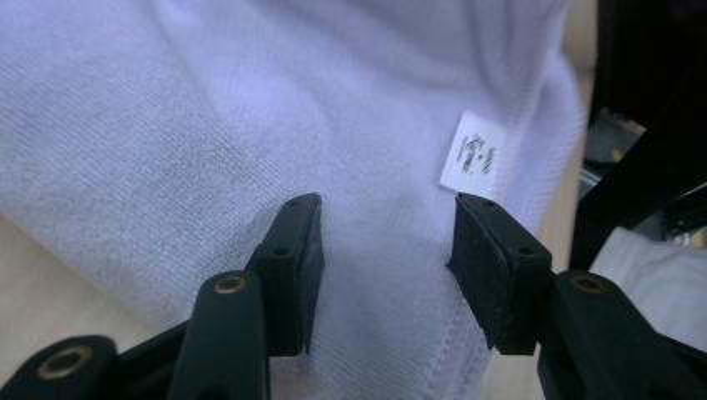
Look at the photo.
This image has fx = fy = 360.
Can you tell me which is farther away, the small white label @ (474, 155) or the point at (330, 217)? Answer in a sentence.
The small white label @ (474, 155) lies farther out.
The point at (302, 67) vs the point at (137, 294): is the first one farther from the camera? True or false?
true
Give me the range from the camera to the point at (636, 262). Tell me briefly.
Somewhere near 242 millimeters.
